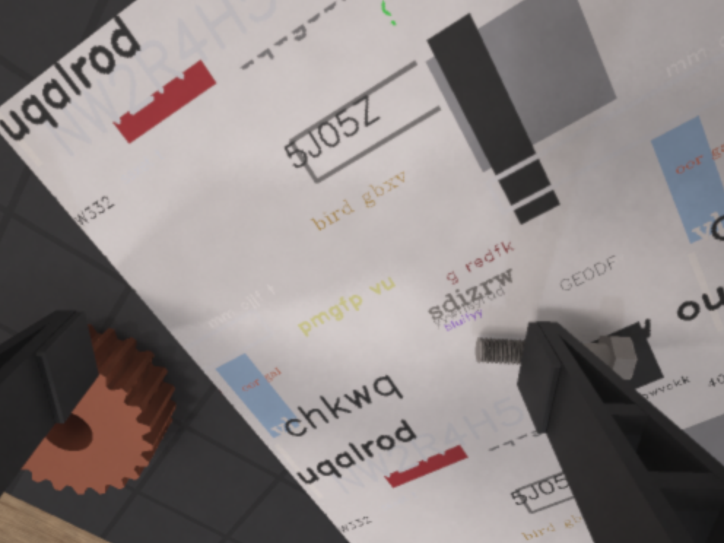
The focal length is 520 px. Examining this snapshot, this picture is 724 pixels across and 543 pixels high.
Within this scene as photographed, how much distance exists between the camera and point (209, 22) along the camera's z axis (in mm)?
98

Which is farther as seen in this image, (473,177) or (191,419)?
(191,419)

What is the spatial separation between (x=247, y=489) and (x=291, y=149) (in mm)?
124

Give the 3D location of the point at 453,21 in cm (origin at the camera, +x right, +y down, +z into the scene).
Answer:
(1.7, -4.6, 9.7)

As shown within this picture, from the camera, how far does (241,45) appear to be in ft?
0.327

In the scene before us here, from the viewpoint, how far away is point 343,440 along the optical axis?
0.139 m

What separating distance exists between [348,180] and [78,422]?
0.116 meters

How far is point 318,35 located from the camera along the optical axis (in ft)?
0.323

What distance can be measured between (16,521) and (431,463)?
67.28 inches

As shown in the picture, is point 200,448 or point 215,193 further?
point 200,448

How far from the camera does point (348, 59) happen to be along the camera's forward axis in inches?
3.93

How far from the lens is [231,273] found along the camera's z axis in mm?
120

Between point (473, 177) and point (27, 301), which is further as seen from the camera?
point (27, 301)

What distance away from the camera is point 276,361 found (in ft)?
0.424

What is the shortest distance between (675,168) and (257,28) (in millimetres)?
87

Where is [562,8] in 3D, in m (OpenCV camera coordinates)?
(0.036, -0.048, 0.095)

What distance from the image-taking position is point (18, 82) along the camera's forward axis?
0.125m
